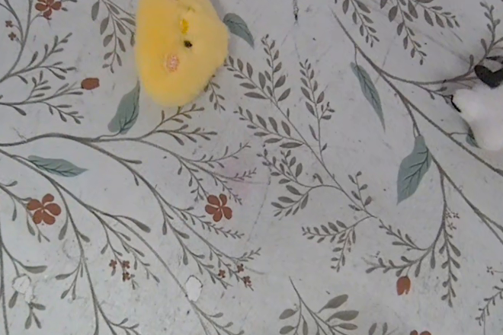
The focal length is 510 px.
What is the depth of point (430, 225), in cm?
28.0
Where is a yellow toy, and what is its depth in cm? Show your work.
Position in the image: (183, 34)
Opposite edges: (135, 41), (228, 41)
Apparent size = 228 - 135 = 93 px
Actual size ~ 4.7 cm
Depth = focal length * actual size / apparent size = 510 * 4.7 / 93 = 25.8 cm
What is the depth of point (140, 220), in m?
0.261
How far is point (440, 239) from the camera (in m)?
0.279
